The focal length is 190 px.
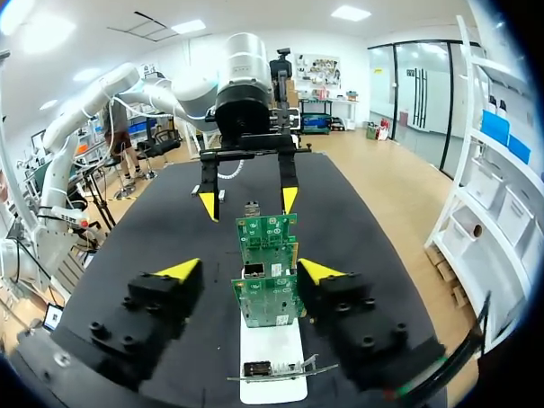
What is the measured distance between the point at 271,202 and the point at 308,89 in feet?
13.495

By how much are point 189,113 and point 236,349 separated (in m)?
0.448

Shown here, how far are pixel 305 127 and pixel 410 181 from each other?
2450mm

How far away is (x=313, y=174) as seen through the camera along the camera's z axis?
0.594 meters

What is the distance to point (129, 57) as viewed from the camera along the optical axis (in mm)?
2547

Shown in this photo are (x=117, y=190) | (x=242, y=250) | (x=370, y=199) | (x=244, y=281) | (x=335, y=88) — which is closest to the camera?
(x=244, y=281)

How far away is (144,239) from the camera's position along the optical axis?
1.215 ft

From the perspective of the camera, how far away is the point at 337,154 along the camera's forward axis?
9.052 feet

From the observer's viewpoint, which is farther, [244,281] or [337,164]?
[337,164]

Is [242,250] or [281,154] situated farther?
[281,154]

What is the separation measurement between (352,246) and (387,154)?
3.157 m

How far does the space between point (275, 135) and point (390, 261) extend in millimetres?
304

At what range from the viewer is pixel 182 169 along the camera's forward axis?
2.255 feet

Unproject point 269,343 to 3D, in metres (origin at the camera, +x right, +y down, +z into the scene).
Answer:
(0.001, 0.181, 0.197)

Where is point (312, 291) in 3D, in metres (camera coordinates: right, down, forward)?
(0.020, 0.042, 0.083)

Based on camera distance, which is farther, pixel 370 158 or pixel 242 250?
pixel 370 158

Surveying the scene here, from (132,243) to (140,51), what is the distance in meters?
5.063

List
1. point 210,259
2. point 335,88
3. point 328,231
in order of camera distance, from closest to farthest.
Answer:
point 210,259, point 328,231, point 335,88

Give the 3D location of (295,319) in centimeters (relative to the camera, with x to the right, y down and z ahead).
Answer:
(3.3, 15.2, 21.5)

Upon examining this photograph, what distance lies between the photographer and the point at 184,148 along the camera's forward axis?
324.0 centimetres

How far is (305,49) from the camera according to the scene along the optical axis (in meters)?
3.078

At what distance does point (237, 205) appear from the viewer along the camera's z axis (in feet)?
1.558

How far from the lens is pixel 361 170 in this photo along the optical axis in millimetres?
2265
